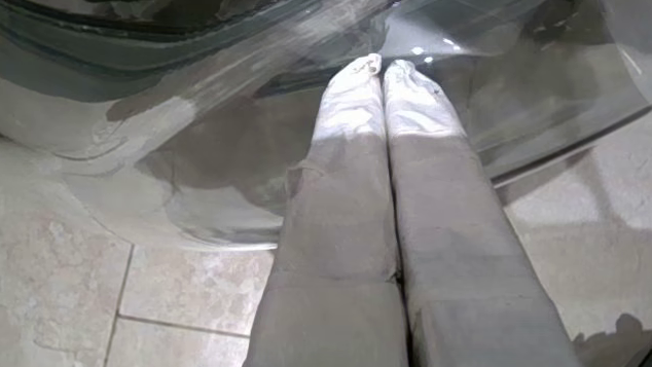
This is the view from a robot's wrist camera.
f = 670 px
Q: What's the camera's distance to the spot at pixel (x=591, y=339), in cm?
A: Approximately 69.2 centimetres.
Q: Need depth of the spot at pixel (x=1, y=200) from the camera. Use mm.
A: Approximately 749 millimetres.
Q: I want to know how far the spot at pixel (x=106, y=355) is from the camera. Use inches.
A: Approximately 27.7 inches.
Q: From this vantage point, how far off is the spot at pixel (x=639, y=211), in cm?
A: Approximately 72.1 centimetres.
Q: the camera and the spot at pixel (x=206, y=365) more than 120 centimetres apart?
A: No.
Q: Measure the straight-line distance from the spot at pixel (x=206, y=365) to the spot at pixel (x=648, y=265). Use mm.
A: Approximately 467 millimetres.
